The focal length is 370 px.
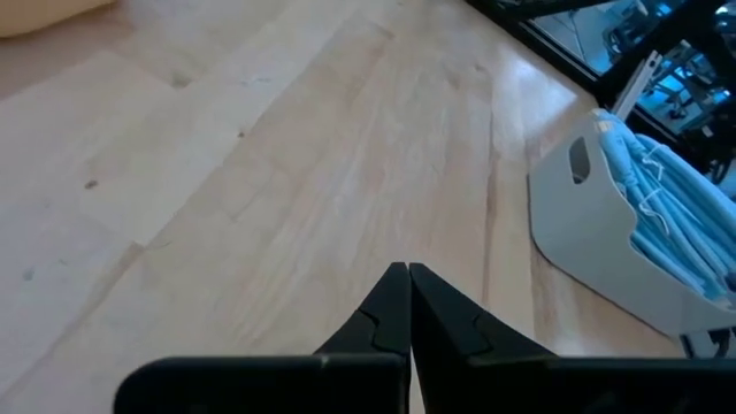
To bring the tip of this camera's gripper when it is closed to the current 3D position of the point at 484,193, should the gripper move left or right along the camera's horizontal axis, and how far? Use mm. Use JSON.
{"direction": "right", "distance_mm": 89}

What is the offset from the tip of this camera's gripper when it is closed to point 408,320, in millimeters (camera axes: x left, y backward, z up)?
(3, 37, -2)

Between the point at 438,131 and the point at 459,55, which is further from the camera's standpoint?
the point at 459,55

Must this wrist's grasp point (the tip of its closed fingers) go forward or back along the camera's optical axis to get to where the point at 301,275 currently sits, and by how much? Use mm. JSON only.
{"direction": "forward", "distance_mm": 89}

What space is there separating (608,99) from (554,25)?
179 mm

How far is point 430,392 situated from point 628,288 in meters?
0.298

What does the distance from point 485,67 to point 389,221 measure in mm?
336

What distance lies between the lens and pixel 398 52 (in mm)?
394

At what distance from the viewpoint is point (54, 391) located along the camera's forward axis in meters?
0.129

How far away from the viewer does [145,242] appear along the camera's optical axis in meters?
0.171

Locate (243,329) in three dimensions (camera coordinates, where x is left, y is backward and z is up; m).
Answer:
(0.059, -0.170, -0.054)

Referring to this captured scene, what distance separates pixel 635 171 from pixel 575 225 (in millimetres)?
62

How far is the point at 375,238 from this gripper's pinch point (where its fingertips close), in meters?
0.128

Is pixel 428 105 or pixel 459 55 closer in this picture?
pixel 428 105

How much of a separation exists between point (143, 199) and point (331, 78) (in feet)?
0.606

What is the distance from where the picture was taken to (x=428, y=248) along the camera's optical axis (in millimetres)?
254

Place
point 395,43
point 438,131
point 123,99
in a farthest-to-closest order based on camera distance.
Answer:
1. point 395,43
2. point 438,131
3. point 123,99

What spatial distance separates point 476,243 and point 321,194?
125mm

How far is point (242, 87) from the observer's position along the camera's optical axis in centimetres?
25.5

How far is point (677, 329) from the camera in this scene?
1.041ft

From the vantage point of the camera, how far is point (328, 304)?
19.7 cm

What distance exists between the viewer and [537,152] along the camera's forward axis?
420 mm

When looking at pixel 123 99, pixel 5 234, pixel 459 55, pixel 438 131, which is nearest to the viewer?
pixel 5 234

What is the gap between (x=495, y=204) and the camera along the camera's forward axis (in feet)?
1.057

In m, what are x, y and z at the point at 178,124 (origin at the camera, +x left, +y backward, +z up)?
(0.111, -0.214, 0.050)

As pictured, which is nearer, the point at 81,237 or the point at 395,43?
the point at 81,237

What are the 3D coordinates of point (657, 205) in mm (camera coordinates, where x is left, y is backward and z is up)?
(-211, -271, 4)
